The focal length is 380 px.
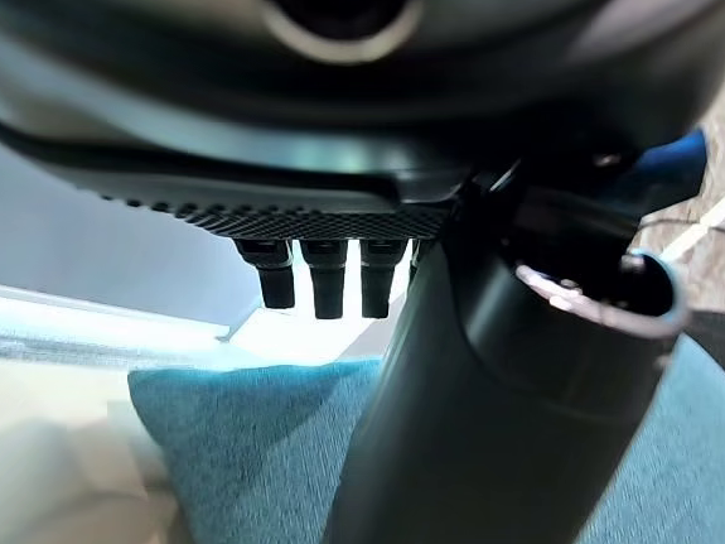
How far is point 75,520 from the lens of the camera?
0.420 ft

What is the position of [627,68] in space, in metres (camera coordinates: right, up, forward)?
(0.032, 0.025, 0.047)

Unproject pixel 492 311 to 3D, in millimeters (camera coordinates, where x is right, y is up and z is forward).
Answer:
(20, -6, 60)

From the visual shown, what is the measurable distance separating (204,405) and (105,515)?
5.0 cm

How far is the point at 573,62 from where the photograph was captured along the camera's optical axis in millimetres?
46

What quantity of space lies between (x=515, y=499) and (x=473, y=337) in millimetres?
31

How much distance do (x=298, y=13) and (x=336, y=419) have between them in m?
0.158

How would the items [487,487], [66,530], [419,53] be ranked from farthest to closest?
1. [66,530]
2. [487,487]
3. [419,53]

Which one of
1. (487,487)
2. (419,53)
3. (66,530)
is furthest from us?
(66,530)

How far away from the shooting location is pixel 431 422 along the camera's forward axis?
0.069m

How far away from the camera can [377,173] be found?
6.1cm

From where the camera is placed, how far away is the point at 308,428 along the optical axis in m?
0.168

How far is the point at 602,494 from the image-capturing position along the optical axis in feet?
0.224

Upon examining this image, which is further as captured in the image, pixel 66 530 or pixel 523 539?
pixel 66 530

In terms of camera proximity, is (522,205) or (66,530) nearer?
(522,205)

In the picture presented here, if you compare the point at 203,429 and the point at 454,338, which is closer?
the point at 454,338

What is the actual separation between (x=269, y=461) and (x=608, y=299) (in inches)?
5.81

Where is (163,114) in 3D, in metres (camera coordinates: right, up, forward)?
(-0.026, 0.020, 0.051)

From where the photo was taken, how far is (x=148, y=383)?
177mm

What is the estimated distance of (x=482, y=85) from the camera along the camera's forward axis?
0.048 metres

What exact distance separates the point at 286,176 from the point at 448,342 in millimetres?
39

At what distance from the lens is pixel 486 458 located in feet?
0.214

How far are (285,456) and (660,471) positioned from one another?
0.179 metres
